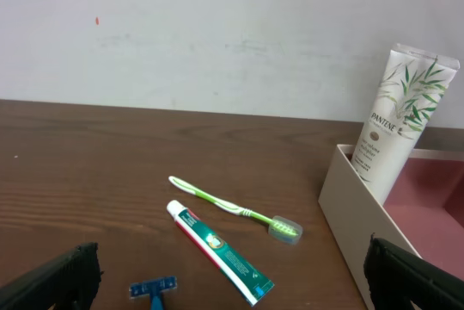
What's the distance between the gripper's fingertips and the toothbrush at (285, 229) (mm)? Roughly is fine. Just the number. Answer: 238
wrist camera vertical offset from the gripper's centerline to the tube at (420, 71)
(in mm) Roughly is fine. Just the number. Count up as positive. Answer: 31
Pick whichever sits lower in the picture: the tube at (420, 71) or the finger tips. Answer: The finger tips.
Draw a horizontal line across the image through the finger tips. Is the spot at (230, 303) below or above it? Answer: Below.
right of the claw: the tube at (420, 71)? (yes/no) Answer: Yes.
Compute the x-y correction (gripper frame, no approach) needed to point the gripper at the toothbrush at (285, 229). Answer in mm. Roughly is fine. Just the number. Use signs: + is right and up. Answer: [68, -143]
